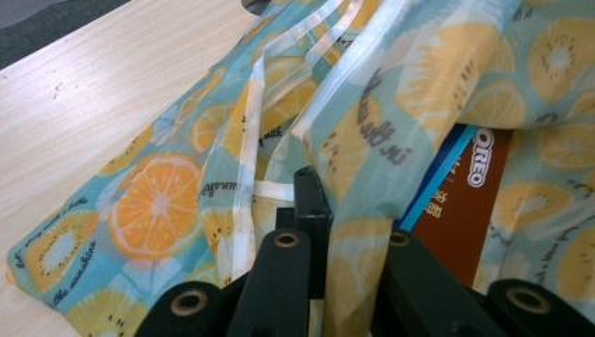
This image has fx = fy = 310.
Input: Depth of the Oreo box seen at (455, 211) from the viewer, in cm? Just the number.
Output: 16.0
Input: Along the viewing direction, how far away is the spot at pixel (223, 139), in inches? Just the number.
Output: 6.0
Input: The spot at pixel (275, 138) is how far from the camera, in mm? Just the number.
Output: 169
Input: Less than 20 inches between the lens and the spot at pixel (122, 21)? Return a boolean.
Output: true
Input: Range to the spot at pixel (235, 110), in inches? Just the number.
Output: 6.2
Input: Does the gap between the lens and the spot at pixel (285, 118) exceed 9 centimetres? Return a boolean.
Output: true
